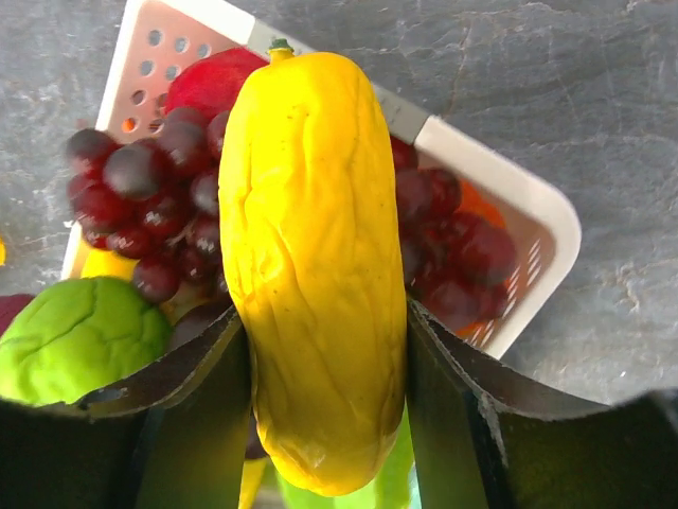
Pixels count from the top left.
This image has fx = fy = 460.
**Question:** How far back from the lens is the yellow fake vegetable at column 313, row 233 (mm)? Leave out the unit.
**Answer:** 108

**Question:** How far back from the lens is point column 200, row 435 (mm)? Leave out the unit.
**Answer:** 82

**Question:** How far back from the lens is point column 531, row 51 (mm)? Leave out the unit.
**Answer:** 209

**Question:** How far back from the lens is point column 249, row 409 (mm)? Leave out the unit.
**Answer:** 125

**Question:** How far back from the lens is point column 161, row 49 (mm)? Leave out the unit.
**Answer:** 216

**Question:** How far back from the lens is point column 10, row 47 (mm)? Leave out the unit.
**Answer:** 367

